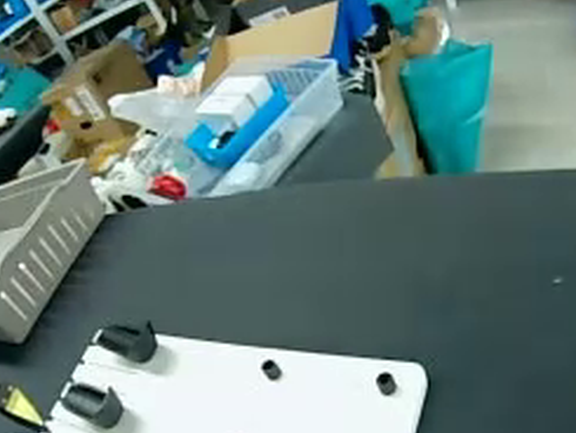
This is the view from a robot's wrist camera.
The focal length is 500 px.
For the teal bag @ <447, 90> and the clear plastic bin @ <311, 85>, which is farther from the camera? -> the teal bag
